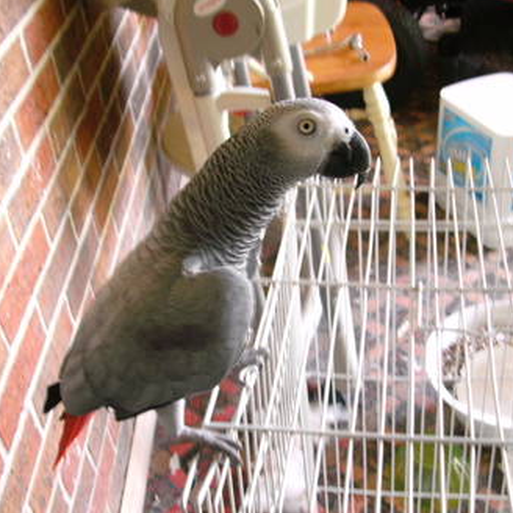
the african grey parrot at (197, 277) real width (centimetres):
10.3
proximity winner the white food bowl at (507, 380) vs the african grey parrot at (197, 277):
african grey parrot
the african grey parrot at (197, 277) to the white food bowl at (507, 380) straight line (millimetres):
487
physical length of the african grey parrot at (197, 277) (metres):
0.347
